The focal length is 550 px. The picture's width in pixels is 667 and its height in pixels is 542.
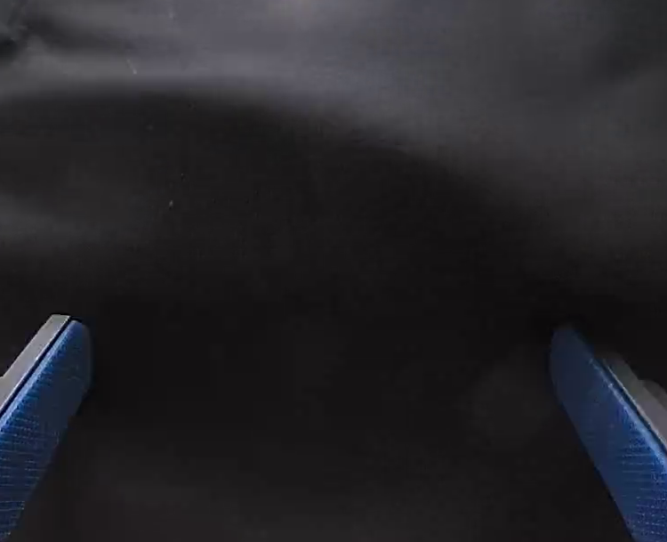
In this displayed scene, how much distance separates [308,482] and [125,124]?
98 millimetres

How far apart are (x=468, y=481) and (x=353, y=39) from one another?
0.363 ft

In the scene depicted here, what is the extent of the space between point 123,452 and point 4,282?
0.058 m

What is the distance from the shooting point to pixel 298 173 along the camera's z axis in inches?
4.86

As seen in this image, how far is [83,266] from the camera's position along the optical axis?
12.8 cm

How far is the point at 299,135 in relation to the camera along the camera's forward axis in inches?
4.83

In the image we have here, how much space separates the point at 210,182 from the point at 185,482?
0.070m

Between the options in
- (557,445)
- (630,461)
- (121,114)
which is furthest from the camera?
(121,114)

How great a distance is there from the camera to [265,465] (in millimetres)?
113

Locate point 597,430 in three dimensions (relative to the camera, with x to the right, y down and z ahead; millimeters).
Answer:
(50, 32, 95)

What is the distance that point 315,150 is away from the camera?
12.2 centimetres

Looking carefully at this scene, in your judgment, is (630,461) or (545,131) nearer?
(630,461)

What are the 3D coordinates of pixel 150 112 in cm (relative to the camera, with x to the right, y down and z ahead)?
(-4.7, -3.9, 13.1)

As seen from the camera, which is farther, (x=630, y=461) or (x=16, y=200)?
(x=16, y=200)

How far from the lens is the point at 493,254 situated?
11.7 cm

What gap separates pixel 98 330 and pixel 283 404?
0.158ft

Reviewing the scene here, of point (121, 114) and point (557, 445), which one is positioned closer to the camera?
point (557, 445)

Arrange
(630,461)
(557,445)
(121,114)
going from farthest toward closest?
(121,114)
(557,445)
(630,461)

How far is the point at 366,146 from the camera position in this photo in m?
0.119

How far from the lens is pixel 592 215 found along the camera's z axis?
0.111 m

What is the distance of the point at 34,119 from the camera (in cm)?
13.9

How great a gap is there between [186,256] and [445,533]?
0.084 meters

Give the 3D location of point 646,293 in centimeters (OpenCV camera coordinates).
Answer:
(7.0, 0.8, 11.0)
